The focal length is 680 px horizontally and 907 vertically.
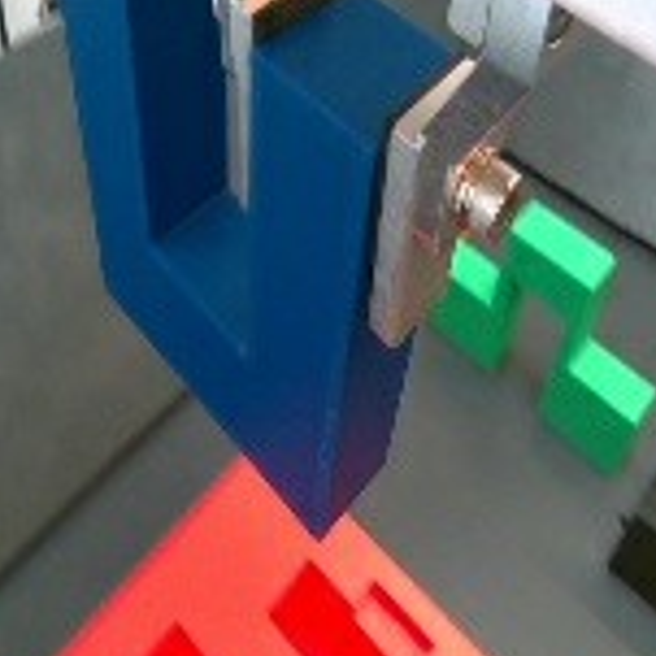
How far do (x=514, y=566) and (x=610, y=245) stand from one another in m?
0.265

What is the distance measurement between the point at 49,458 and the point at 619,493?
0.378 m

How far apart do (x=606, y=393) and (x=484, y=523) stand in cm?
10.1

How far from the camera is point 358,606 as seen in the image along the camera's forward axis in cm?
36.2

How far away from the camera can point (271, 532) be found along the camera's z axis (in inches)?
14.77

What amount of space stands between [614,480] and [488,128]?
0.407 meters

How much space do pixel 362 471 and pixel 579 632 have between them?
11.18 inches

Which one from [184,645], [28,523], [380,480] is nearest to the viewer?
[184,645]

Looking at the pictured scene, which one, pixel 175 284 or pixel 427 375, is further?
pixel 427 375

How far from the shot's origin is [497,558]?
17.04 inches

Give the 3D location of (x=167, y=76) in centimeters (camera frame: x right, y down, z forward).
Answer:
(-4.0, -4.7, 17.2)

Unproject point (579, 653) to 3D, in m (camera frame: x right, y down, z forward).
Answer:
(0.149, 0.145, 0.401)

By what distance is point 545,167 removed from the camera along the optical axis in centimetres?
63.5

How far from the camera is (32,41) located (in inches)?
17.11

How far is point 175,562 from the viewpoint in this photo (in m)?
0.362

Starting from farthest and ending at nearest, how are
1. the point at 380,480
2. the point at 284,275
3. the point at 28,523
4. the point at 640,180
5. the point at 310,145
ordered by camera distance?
the point at 640,180 > the point at 380,480 > the point at 28,523 > the point at 284,275 > the point at 310,145

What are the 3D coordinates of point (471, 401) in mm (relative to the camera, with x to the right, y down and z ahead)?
(104, 41, 500)

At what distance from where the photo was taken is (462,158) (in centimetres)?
11.2

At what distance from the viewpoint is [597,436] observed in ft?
1.520

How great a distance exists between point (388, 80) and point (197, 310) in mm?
81

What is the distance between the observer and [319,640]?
356 mm

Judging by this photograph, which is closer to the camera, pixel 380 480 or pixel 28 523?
pixel 28 523

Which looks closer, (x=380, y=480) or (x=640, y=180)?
(x=380, y=480)
